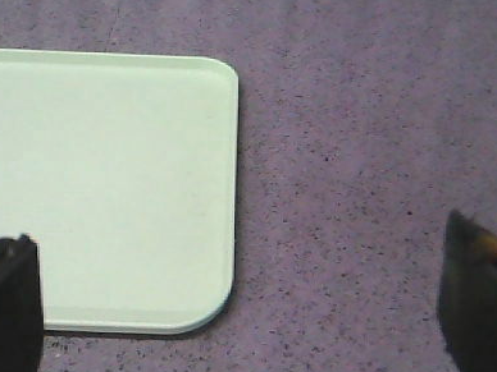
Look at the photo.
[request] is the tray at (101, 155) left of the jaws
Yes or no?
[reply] yes
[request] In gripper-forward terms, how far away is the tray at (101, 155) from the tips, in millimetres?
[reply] 305 millimetres
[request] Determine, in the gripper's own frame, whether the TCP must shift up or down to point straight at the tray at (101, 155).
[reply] down
